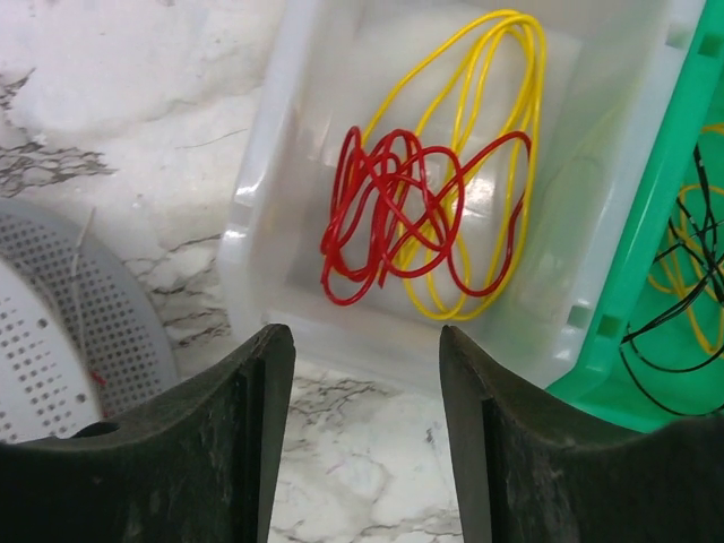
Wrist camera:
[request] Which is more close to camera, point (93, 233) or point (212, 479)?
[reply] point (212, 479)
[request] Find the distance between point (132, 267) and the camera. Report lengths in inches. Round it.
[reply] around 10 inches
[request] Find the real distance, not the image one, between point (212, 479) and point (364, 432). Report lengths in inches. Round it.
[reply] around 7 inches
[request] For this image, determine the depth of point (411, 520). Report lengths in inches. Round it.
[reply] around 10 inches
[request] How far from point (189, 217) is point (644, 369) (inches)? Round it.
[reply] around 9 inches
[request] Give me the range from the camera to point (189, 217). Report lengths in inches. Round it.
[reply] around 9 inches
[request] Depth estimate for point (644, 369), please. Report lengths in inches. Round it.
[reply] around 9 inches
